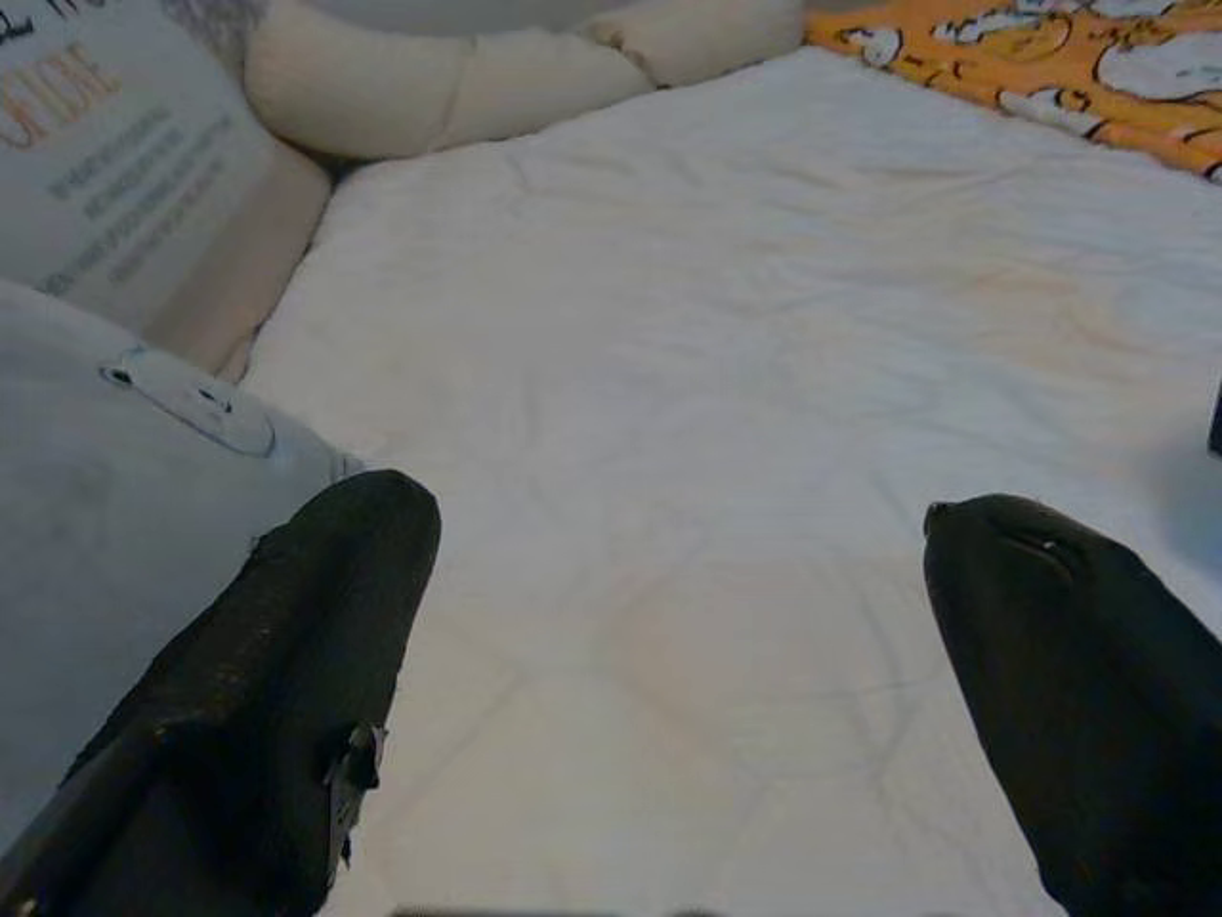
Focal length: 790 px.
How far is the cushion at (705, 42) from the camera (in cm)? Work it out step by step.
Physical span ≈ 27.6 cm
Edges: (600, 42), (800, 42)
Apparent span = 800 - 600 = 200 px
Distance from the camera = focal length × physical span / apparent span = 790 × 27.6 / 200 = 109.0 cm
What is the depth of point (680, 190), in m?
0.770
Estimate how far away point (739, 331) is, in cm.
54.1
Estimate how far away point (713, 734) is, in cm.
30.9
